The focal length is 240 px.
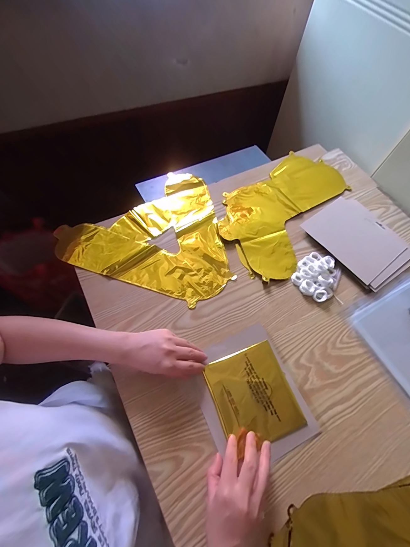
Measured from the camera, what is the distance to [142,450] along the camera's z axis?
14.25 inches

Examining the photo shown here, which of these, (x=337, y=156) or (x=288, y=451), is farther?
(x=337, y=156)

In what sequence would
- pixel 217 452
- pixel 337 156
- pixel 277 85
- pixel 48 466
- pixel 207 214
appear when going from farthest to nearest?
pixel 277 85, pixel 337 156, pixel 207 214, pixel 217 452, pixel 48 466

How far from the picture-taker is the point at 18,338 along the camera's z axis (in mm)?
343

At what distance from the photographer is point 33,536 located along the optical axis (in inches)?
7.52

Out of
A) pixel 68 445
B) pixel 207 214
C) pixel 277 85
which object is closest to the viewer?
pixel 68 445

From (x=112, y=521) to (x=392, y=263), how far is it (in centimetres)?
67.0

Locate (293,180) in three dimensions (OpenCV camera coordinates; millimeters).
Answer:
(247, -260, 666)

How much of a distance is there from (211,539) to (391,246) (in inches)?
24.97

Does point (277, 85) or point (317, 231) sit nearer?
point (317, 231)

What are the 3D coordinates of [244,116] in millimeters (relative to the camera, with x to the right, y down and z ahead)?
(176, -696, 1058)

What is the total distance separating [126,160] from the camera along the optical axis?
2.875 feet

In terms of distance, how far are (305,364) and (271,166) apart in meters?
0.538

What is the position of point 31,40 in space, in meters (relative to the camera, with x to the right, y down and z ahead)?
(-0.161, -0.216, 0.221)

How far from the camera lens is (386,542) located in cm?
33.8

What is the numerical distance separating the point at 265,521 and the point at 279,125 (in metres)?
1.180

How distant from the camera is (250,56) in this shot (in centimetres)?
90.5

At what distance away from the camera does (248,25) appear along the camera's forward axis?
824 millimetres

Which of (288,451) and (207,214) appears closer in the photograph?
(288,451)

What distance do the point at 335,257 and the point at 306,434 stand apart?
36.9 centimetres

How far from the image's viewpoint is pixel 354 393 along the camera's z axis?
0.420 meters

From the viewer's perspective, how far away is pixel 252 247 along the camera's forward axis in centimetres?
54.7

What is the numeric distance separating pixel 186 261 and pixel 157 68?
692 mm
